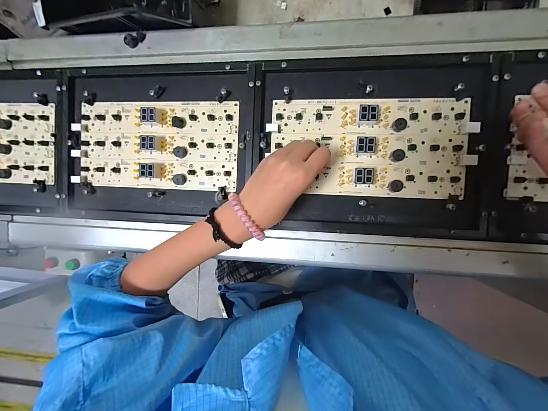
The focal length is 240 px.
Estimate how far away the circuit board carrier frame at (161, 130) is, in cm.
35.4
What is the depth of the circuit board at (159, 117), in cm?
35.4
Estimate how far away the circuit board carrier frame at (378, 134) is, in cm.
31.9
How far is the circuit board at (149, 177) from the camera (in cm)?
35.6
